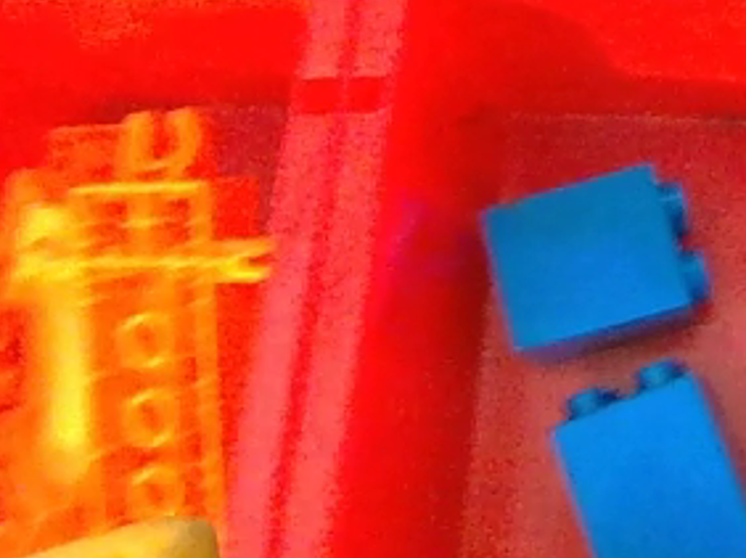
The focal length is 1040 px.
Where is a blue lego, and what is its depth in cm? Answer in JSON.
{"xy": [652, 477], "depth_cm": 20.1}
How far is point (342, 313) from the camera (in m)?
0.177
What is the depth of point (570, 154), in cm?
25.7
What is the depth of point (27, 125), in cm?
25.3
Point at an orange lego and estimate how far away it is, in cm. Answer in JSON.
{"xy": [64, 374], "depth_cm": 23.2}
